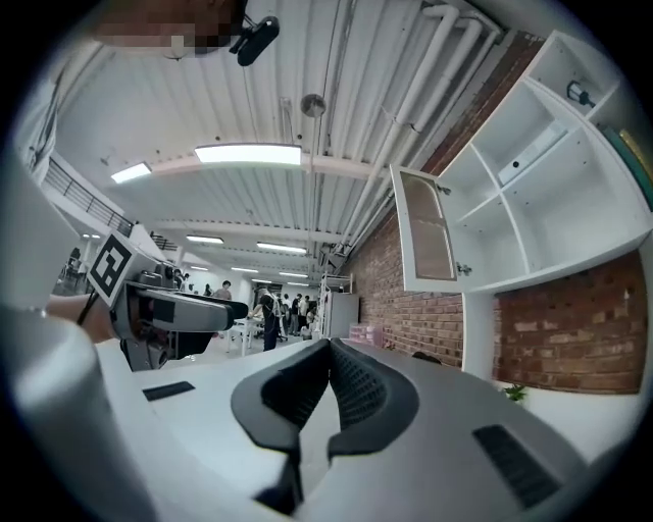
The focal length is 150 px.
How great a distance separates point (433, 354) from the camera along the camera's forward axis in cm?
99.7

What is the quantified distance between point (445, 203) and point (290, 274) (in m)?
4.414

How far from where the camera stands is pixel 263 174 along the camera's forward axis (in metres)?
2.125

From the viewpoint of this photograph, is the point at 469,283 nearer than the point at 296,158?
Yes

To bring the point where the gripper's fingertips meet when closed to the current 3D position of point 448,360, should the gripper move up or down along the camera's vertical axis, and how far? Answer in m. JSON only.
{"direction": "down", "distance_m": 0.667}

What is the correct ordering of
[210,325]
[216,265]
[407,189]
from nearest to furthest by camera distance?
1. [210,325]
2. [407,189]
3. [216,265]

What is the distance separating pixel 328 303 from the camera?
3.057 meters

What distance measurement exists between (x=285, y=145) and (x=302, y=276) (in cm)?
375.8

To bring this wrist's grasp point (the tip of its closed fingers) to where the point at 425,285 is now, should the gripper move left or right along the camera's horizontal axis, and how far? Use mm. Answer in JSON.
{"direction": "right", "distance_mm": 375}

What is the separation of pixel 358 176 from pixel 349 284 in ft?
9.009

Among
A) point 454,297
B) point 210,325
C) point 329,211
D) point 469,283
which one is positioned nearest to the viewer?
point 210,325

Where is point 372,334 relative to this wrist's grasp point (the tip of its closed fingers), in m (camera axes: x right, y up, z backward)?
(0.540, -0.846, -1.619)

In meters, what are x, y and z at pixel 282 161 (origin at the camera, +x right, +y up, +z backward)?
(-0.508, 1.080, -1.472)

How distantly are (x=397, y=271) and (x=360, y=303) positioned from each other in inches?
60.45

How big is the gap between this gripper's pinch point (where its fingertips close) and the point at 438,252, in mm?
673

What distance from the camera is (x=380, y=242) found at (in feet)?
7.912

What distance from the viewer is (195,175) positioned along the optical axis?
6.583ft

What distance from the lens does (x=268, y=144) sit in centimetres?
129.1

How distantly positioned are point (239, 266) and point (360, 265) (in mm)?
3818

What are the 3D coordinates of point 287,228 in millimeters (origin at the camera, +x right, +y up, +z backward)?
(-1052, 807, -3783)

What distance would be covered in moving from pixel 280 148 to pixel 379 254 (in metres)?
1.993

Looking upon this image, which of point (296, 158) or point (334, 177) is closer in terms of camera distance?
point (296, 158)

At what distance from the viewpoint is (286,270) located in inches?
183.60

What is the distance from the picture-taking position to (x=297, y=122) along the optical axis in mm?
1330

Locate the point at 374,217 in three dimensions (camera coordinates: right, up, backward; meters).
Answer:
(0.710, 0.664, -2.275)

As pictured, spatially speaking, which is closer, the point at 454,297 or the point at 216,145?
the point at 454,297

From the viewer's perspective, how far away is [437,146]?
1052 mm
